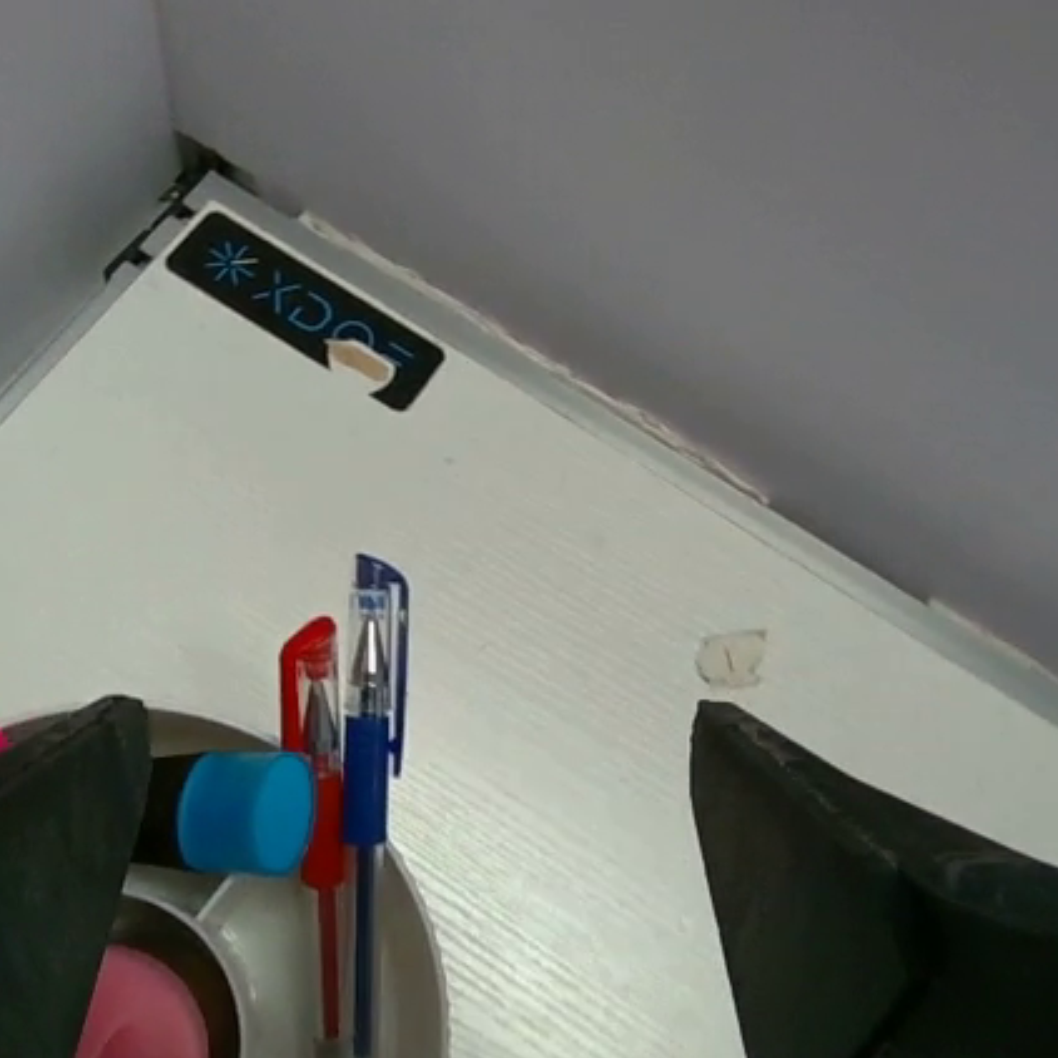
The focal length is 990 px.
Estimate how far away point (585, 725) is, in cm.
34.9
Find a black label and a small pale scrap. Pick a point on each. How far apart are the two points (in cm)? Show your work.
Black label: pixel (304, 309), depth ≈ 38.5 cm
Small pale scrap: pixel (730, 660), depth ≈ 36.7 cm
Offset in the image plane ≈ 21.2 cm
Depth offset = 38.5 - 36.7 = 1.8 cm
Straight-line distance = √(offset in the image plane² + depth offset²) = √(21.2² + 1.8²) = 21.3 cm
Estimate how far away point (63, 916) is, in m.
0.118
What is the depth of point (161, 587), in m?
0.340
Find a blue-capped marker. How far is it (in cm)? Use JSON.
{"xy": [249, 811], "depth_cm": 19.9}
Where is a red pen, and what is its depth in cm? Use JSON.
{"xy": [312, 728], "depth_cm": 21.3}
